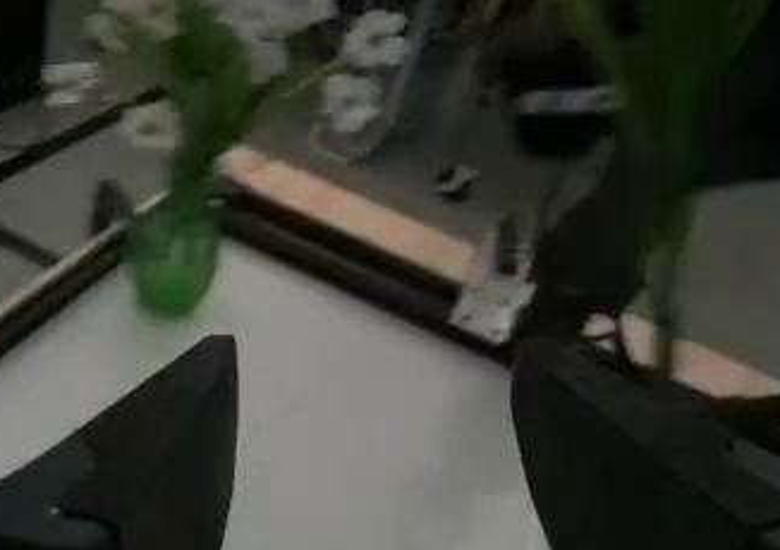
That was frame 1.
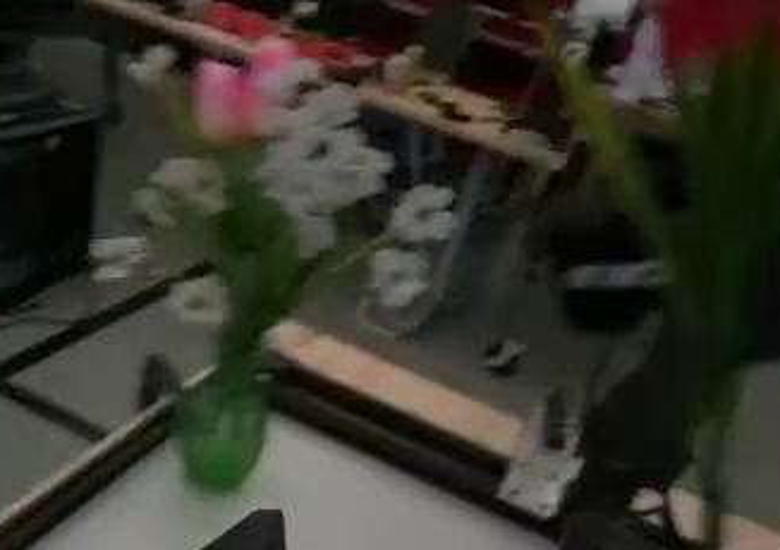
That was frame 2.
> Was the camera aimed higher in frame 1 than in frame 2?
no
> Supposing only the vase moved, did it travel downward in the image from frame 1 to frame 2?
yes
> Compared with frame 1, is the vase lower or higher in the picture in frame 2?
lower
